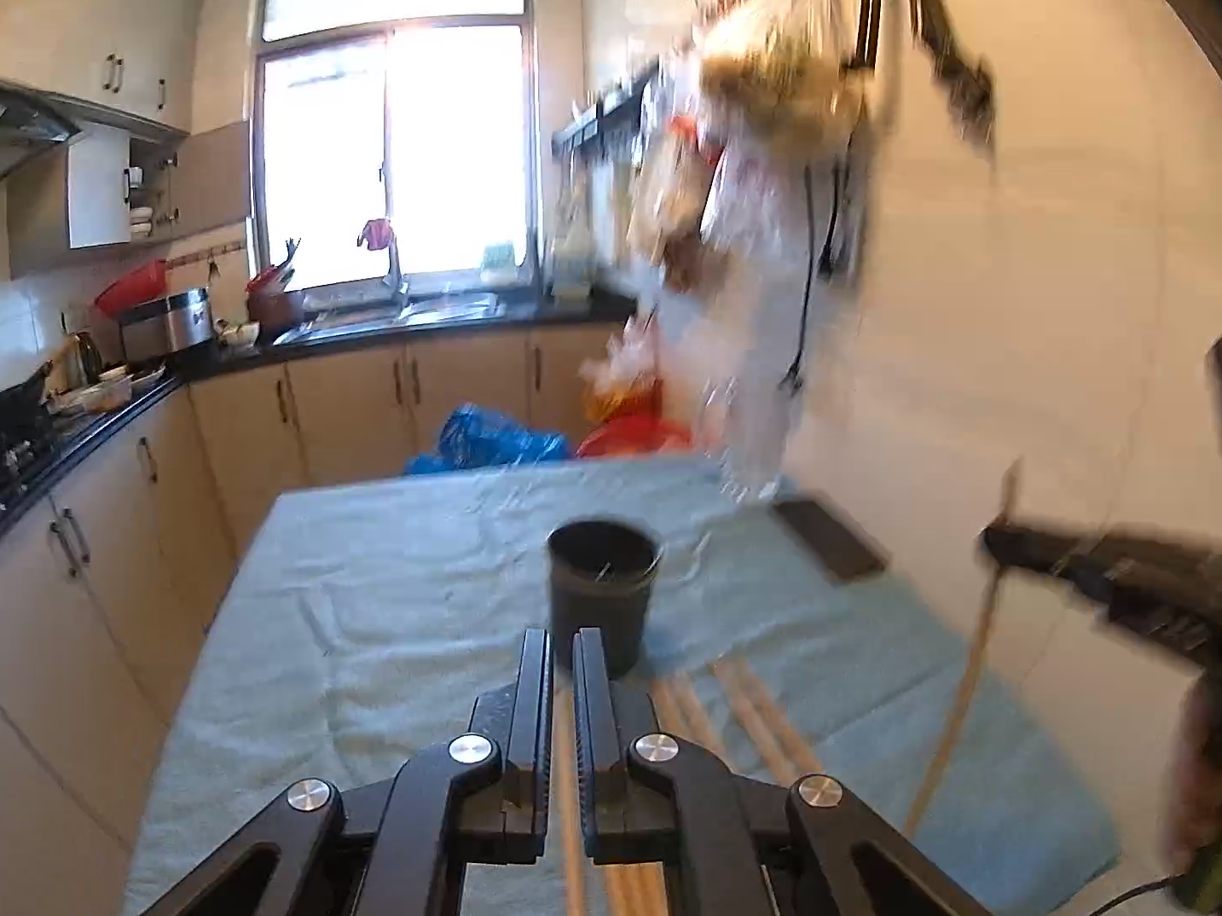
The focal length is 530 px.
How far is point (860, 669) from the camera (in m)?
0.382
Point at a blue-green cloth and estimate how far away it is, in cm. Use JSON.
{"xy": [376, 604], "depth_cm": 46.9}
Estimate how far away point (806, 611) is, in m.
0.456
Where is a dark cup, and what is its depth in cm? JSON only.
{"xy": [603, 565], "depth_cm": 40.5}
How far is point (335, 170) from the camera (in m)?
1.640
